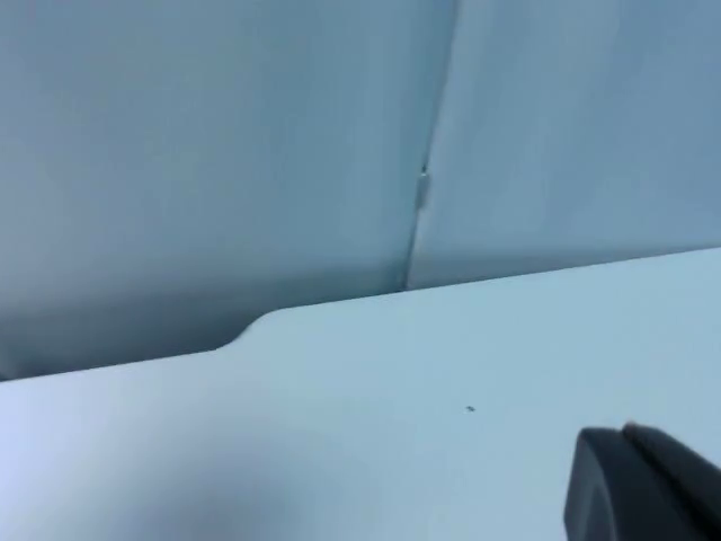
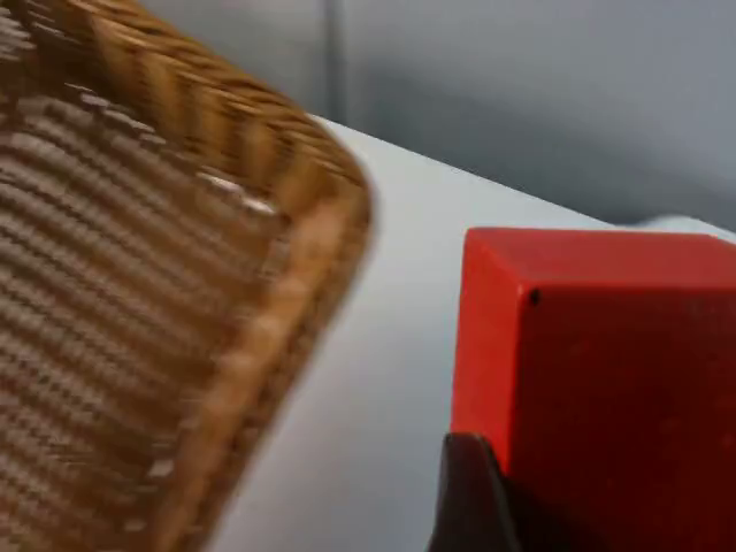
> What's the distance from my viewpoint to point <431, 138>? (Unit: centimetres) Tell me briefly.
Somewhere near 61.1 cm.
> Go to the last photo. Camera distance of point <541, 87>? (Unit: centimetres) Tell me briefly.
About 52.2 cm.
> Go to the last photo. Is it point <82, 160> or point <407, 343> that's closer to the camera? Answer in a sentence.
Point <82, 160> is closer to the camera.
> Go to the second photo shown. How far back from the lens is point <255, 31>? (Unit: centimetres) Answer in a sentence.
I'd estimate 58.2 cm.
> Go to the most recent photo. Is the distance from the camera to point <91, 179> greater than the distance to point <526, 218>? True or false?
False.
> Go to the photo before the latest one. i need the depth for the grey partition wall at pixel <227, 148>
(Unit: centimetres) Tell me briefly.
Somewhere near 48.8 cm.
